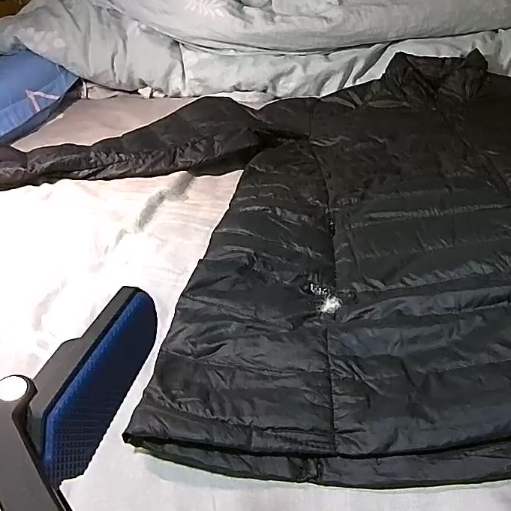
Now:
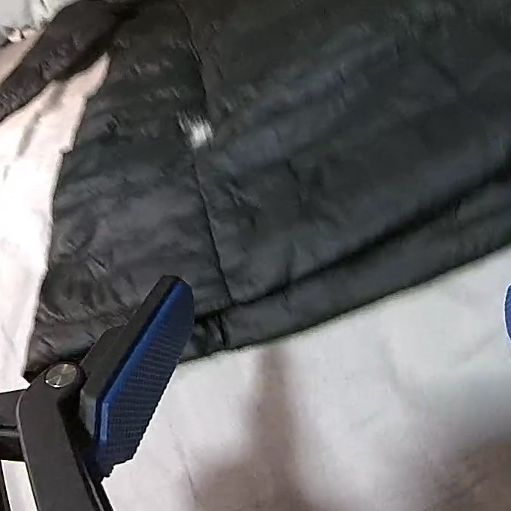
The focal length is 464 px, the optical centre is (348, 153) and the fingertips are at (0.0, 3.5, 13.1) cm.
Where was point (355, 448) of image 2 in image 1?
out of view
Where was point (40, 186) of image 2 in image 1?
[158, 270]
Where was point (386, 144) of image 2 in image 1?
[482, 378]
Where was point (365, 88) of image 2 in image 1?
[476, 324]
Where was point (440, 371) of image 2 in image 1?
out of view
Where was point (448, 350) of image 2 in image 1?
out of view
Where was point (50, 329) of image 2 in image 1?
[164, 411]
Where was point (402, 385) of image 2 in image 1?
out of view
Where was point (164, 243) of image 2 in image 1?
[287, 387]
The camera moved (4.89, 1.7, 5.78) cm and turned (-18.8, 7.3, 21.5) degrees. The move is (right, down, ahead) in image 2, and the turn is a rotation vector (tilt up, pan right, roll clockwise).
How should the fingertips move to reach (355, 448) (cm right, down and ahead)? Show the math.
In image 1: out of view, so can't triangulate
Estimated depth: about 12.2 cm
Right of the camera: about 0.2 cm
Down from the camera: about 9.1 cm
Offset = (right, down, depth) - fingertips = (0.2, 9.1, 12.2) - (0.0, 3.5, 13.1) = (0.2, 5.6, -0.9) cm
Would the fingertips close on that exact spot? no
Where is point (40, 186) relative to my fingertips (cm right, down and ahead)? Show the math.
In image 1: (158, 270)
Lens distortion: too large to triangulate
Estimated depth: about 26.8 cm
Right of the camera: about -21.3 cm
Down from the camera: about 2.3 cm
Offset = (right, down, depth) - fingertips = (-21.3, 2.3, 26.8) - (0.0, 3.5, 13.1) = (-21.3, -1.2, 13.7) cm
Would the fingertips close on that exact spot? no
